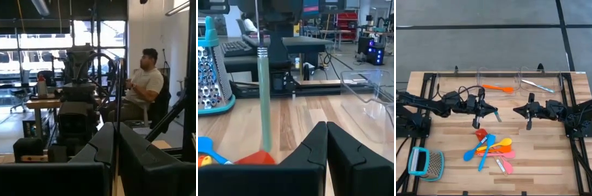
[INFO] the surface at (381,59) depth estimate: 461.5cm.
[INFO] depth of the surface at (371,105): 40.8cm.
[INFO] the surface at (221,80) → the surface at (288,92) length: 22.2cm.
[INFO] camera distance difference the surface at (386,25) vs the surface at (204,186): 449.5cm.
[INFO] estimated depth of the surface at (221,80): 51.3cm.
